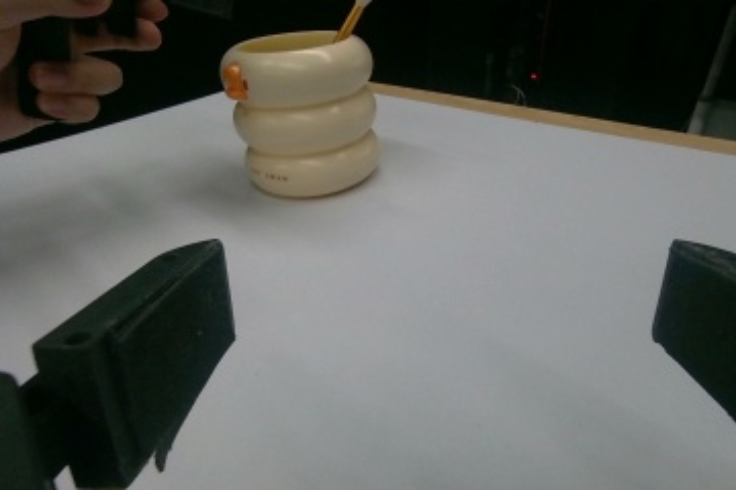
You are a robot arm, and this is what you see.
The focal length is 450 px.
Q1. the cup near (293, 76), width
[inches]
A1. 3.7 inches.

